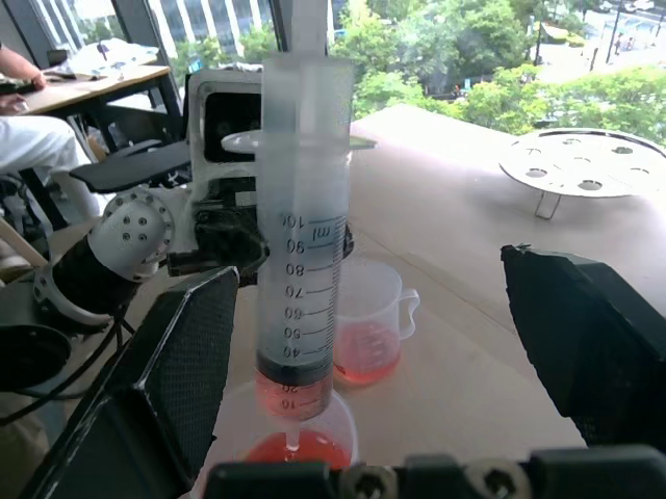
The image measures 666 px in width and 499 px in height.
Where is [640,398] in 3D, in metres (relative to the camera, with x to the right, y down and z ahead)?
(0.047, 0.022, 0.060)

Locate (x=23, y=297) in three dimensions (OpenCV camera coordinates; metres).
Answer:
(-0.225, 0.036, 0.300)

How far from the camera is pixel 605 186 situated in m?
0.513

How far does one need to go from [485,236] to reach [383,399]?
27.9cm

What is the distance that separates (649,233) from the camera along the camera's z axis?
1.626 ft

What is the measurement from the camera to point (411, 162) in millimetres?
744

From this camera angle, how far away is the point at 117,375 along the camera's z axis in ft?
0.199

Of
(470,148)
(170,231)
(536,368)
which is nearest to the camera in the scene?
(536,368)

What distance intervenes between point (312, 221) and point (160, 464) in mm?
109

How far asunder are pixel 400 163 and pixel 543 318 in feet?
2.267

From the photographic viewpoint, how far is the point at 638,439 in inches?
2.42

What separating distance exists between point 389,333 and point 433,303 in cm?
12.3

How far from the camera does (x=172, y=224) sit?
0.928 feet

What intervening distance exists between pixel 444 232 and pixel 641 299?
501 mm

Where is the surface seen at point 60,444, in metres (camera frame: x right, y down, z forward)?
(-0.035, 0.026, 0.054)

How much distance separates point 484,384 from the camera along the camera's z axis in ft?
1.184

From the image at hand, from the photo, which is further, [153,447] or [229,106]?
[229,106]

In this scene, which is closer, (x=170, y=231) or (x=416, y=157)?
(x=170, y=231)

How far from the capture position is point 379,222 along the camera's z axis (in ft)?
1.960

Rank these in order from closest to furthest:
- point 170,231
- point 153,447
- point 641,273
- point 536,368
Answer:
1. point 153,447
2. point 536,368
3. point 170,231
4. point 641,273

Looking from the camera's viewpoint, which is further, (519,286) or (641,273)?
(641,273)

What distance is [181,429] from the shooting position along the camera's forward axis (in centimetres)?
6.9

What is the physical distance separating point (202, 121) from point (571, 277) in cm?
18.0
